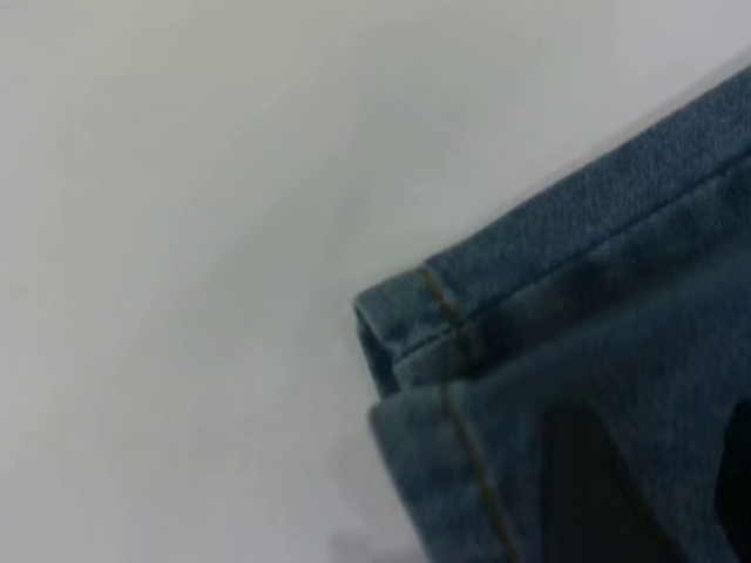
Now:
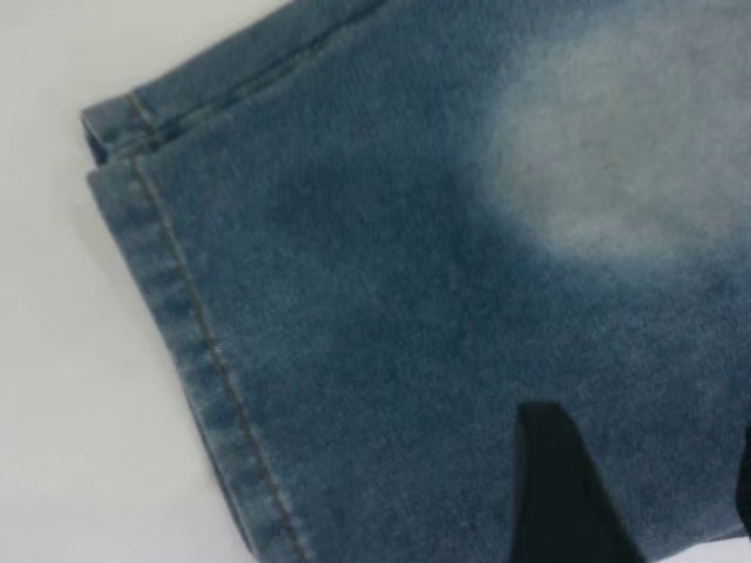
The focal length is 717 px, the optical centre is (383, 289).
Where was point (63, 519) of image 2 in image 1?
out of view
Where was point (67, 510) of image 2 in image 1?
out of view
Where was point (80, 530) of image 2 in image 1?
out of view
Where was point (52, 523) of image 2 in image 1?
out of view
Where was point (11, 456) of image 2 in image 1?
out of view
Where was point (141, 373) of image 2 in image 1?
out of view
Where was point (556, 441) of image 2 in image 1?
on the gripper
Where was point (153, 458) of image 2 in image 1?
out of view
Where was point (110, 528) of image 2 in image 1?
out of view
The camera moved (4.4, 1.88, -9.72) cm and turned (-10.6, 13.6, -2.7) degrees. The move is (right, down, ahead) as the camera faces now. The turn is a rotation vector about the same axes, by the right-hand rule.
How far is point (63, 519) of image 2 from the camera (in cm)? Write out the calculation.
Match in image 1: out of view, so can't triangulate
Depth by eye ≈ 23.9 cm
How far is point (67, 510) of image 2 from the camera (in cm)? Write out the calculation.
Match in image 1: out of view, so can't triangulate
Depth by eye ≈ 23.9 cm
